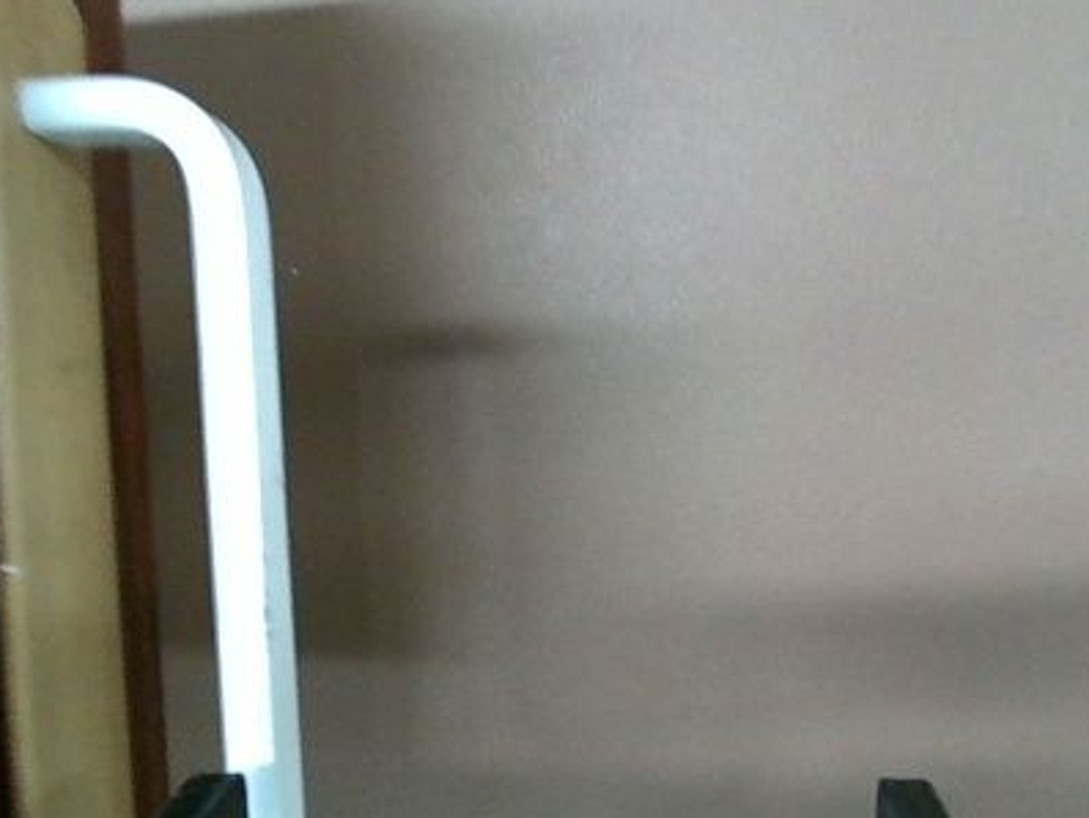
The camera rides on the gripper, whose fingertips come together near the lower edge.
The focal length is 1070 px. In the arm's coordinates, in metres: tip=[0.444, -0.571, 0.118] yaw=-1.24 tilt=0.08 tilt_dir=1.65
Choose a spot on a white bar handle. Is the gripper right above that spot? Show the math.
White bar handle: at (91, 108)
Going straight down, the gripper lands at: (633, 597)
Error right in the picture ≈ -0.063 m
Error up in the picture ≈ 0.106 m
Picture right, in the arm's axes = (cos(yaw), sin(yaw)) = (cos(-1.24), sin(-1.24)) = (0.325, -0.946)
Picture up, in the arm's axes = (-sin(yaw), cos(yaw)) = (0.946, 0.325)
Move = error right * picture right + error up * picture up = -0.063 * (0.325, -0.946) + 0.106 * (0.946, 0.325) = (0.080, 0.094) m
Target = tip + move = (0.444, -0.571) + (0.080, 0.094) = (0.524, -0.477) m
Distance to move = sqrt(0.080^2 + 0.094^2) = 0.123 m
Lined up (within 0.02 m)? 0.123 >= 0.02, so no
